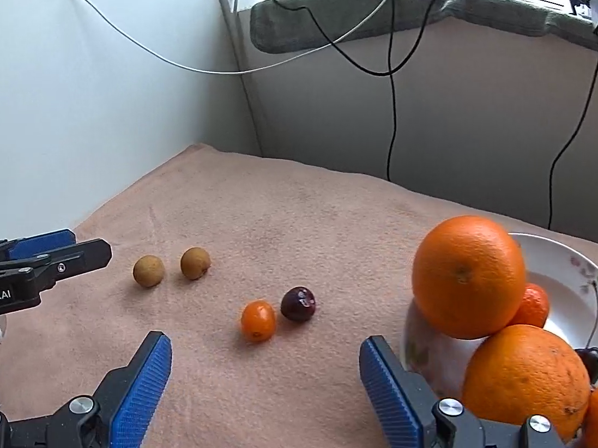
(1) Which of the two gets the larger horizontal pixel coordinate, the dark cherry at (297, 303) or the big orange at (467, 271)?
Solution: the big orange
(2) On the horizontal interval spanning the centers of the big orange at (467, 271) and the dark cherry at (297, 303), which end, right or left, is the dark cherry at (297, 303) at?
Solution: left
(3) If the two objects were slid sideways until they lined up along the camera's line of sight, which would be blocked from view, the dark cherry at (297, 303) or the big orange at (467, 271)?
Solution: the dark cherry
